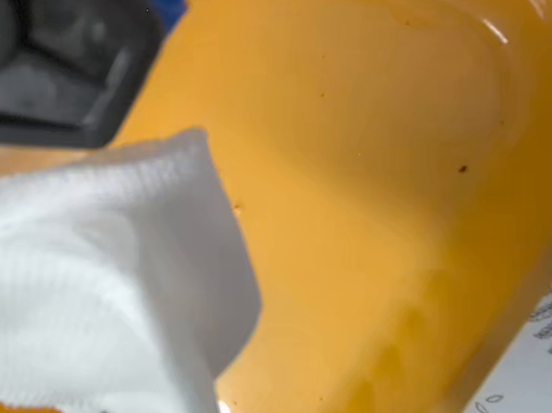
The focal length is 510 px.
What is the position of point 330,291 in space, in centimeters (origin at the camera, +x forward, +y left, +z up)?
(22.1, -1.8, -3.0)

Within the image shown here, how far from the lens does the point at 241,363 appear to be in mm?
225

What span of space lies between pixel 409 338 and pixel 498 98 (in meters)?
0.09

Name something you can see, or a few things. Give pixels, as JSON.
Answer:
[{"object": "white cloth", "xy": [61, 286]}]

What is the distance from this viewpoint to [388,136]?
0.22 m

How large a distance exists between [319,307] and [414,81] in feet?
0.29

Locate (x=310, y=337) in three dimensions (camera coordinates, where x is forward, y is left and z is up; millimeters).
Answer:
(222, -10, -48)

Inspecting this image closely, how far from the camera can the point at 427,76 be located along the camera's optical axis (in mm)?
216

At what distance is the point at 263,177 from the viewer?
0.22m

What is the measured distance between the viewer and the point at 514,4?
211 millimetres

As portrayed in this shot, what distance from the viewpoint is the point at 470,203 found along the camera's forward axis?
8.40 inches

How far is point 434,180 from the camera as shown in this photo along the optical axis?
216mm

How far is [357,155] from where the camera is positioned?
0.22 metres
